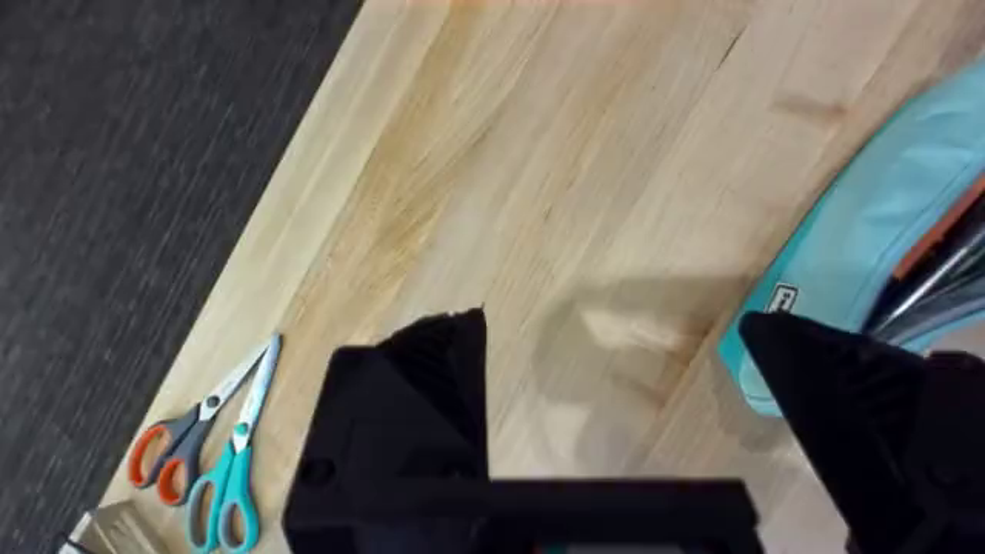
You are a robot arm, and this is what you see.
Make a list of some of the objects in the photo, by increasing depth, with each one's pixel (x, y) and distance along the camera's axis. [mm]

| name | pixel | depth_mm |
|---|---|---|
| teal pencil case | [836, 265] | 313 |
| teal scissors | [230, 479] | 506 |
| orange and gray scissors | [176, 468] | 530 |

